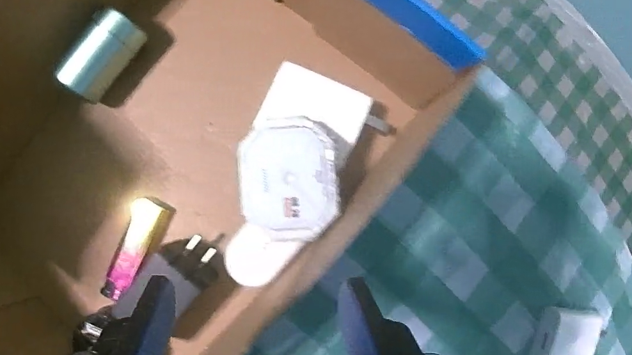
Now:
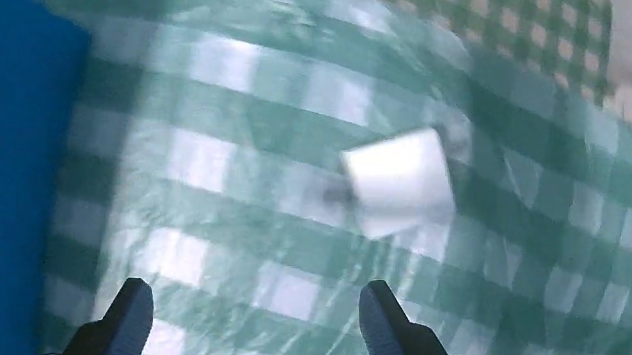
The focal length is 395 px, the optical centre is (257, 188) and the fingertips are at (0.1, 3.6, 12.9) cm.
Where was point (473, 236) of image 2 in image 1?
out of view
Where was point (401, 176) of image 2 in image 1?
[572, 344]
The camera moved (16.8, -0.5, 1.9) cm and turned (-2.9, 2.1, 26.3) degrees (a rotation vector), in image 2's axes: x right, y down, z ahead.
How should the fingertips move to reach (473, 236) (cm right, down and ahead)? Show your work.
Same point in image 1: out of view, so can't triangulate
Depth: about 20.8 cm
Right of the camera: about 12.9 cm
Down from the camera: about 2.8 cm
Offset = (right, down, depth) - fingertips = (12.9, 2.8, 20.8) - (0.1, 3.6, 12.9) = (12.8, -0.8, 7.9) cm
Is that point where the fingertips would close? no
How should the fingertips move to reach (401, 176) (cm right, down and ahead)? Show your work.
Same point in image 1: (572, 344)
Lens distortion: too large to triangulate
Depth: about 18.5 cm
Right of the camera: about 7.1 cm
Down from the camera: about -0.6 cm
Offset = (right, down, depth) - fingertips = (7.1, -0.6, 18.5) - (0.1, 3.6, 12.9) = (7.0, -4.2, 5.6) cm
Is that point where the fingertips would close? no
